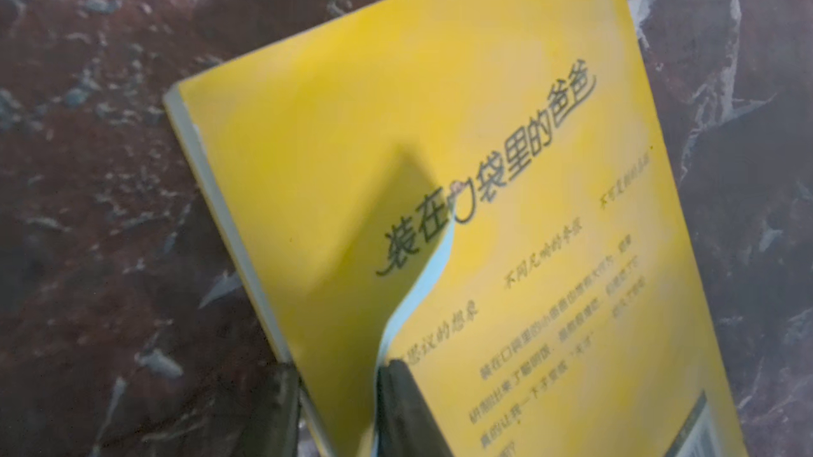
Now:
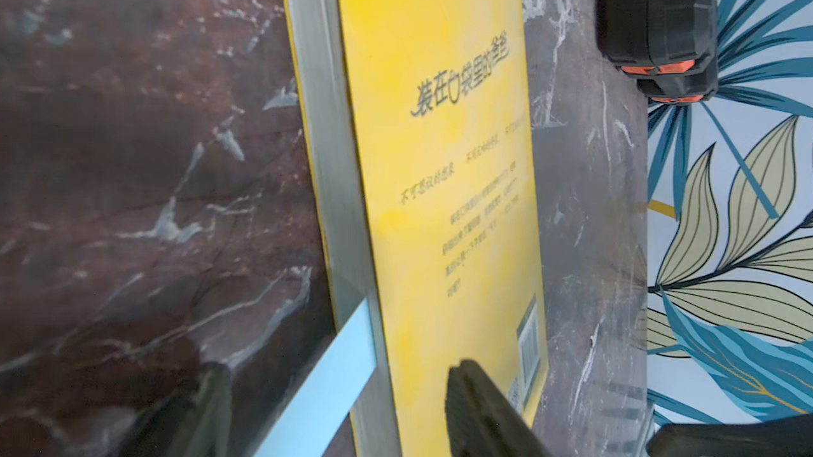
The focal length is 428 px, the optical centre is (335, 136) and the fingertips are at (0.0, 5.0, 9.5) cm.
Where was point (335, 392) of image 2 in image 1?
out of view
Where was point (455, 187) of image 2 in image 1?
[484, 329]
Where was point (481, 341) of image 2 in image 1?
out of view
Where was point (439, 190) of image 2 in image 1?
[449, 346]
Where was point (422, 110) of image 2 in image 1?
[398, 261]
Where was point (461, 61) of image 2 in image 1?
[475, 159]
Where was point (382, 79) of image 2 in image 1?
[319, 255]
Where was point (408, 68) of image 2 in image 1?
[369, 217]
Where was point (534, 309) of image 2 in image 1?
[702, 415]
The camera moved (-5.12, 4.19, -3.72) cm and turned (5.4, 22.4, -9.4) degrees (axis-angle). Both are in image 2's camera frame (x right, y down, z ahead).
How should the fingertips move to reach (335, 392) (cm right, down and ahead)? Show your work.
Same point in image 1: out of view, so can't triangulate
Depth by eye ≈ 11.2 cm
Right of the camera ≈ 0.0 cm
Down from the camera ≈ 6.3 cm
Offset = (right, down, depth) − fingertips = (0.0, 6.3, 11.2) − (0.0, 5.0, 9.5) = (0.0, 1.3, 1.7) cm
Between the fingers? no
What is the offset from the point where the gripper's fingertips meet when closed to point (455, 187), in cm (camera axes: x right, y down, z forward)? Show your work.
Same point in image 1: (484, 329)
Lens distortion: small
With the camera's turn undone = (484, 329) rotated by (-5.4, -22.4, 9.4) degrees = (278, 379)
Parallax in y = 379 − 187 = 192 px
Pixels from centre = 379 − 136 = 243 px
Depth = (focal length × move down − pixels from centre × move ahead) / parallax = (428 × 4.19 − 243 × (-3.72)) / 192 = (1793.32 − (-903.96)) / 192 = 2697.28 / 192 = 14.0 cm
Right of the camera = (x − centre x) × depth / focal length = (455 − 335) × 14.0 / 428 = 3.9 cm
Down from the camera = (y − centre y) × depth / focal length = (187 − 136) × 14.0 / 428 = 1.7 cm
Offset = (right, down, depth) − fingertips = (3.9, 1.7, 14.0) − (0.0, 5.0, 9.5) = (3.9, -3.3, 4.5) cm
Between the fingers? no
